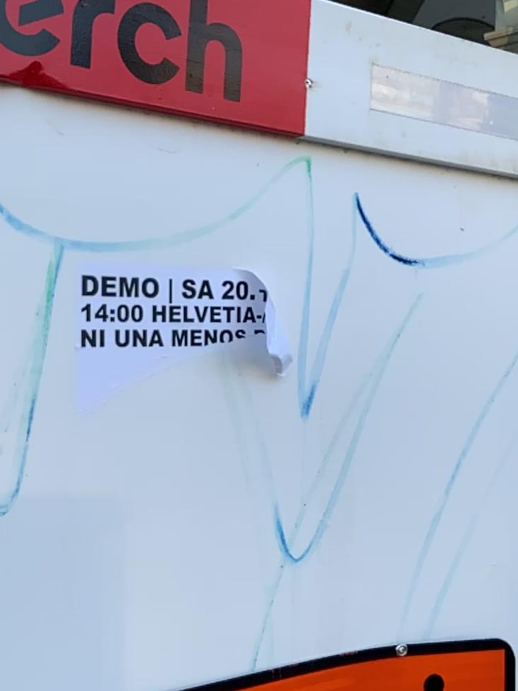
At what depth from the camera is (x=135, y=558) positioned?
111 centimetres

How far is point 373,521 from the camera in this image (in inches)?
51.2

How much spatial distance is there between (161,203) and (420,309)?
1.21 ft

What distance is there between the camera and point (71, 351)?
1062 millimetres

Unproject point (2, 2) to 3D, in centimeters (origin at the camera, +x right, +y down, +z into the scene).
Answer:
(-23, -30, 99)

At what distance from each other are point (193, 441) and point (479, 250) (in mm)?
470

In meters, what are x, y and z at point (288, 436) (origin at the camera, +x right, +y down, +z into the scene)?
(0.03, 0.10, 1.22)

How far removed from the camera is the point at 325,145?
4.05 feet

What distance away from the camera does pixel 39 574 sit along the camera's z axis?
104 centimetres

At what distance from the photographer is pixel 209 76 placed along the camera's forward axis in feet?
3.68

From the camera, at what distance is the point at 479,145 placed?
1.35 m

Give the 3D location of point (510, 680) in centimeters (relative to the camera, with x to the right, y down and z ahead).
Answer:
(31, 41, 141)

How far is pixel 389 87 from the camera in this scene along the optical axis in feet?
4.16

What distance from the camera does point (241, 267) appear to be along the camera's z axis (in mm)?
1176
